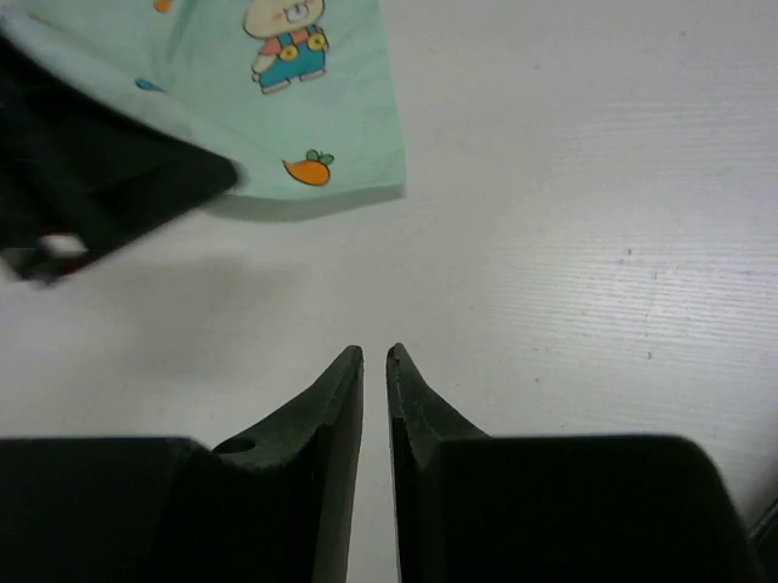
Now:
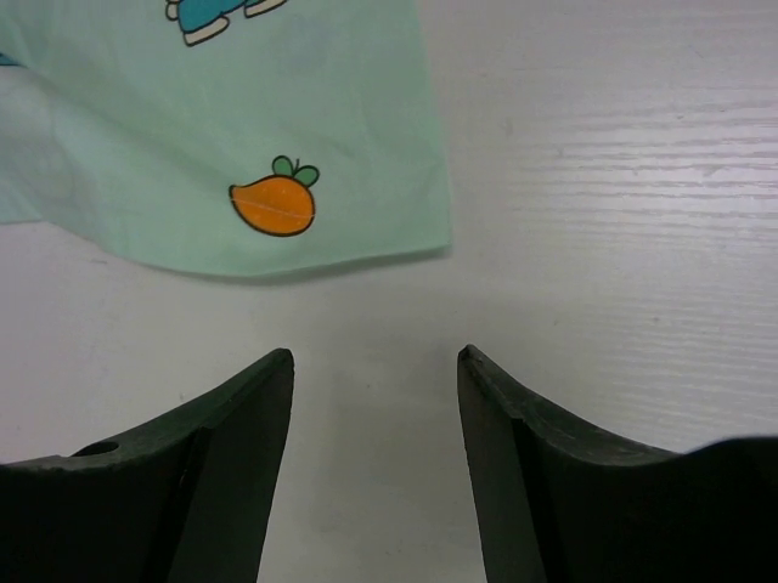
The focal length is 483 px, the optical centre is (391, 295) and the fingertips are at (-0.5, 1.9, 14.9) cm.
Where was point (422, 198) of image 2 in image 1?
[390, 164]
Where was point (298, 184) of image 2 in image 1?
[321, 164]
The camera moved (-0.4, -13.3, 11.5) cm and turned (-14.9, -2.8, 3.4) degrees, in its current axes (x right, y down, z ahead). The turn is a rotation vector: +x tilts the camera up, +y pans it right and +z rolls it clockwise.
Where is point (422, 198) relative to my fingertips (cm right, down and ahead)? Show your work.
In image 1: (390, 164)
Lens distortion: small
Corrected for the turn = (390, 164) rotated by (14.9, 2.8, -3.4) degrees = (402, 15)
Parallax in y = 15 - 198 = -183 px
Pixels from centre = 15 - 295 = -280 px
Depth = (focal length * move down - pixels from centre * move ahead) / parallax = (483 * (-13.3) - (-280) * 11.5) / (-183) = (-6423.9 - (-3220)) / (-183) = -3203.9 / (-183) = 17.5 cm
Right of the camera = (x - centre x) * depth / focal length = (422 - 391) * 17.5 / 483 = 1.1 cm
Down from the camera = (y - centre y) * depth / focal length = (198 - 295) * 17.5 / 483 = -3.5 cm
Offset = (right, down, depth) - fingertips = (1.1, -3.5, 17.5) - (-0.5, 1.9, 14.9) = (1.6, -5.4, 2.6) cm
Between the fingers? no
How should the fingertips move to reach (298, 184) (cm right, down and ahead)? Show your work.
In image 1: (321, 164)
Lens distortion: small
Corrected for the turn = (321, 164) rotated by (14.9, 2.8, -3.4) degrees = (326, 21)
Parallax in y = 21 - 184 = -163 px
Pixels from centre = 21 - 295 = -274 px
Depth = (focal length * move down - pixels from centre * move ahead) / parallax = (483 * (-13.3) - (-274) * 11.5) / (-163) = (-6423.9 - (-3151)) / (-163) = -3272.9 / (-163) = 20.1 cm
Right of the camera = (x - centre x) * depth / focal length = (298 - 391) * 20.1 / 483 = -3.9 cm
Down from the camera = (y - centre y) * depth / focal length = (184 - 295) * 20.1 / 483 = -4.6 cm
Offset = (right, down, depth) - fingertips = (-3.9, -4.6, 20.1) - (-0.5, 1.9, 14.9) = (-3.4, -6.5, 5.2) cm
Between the fingers? no
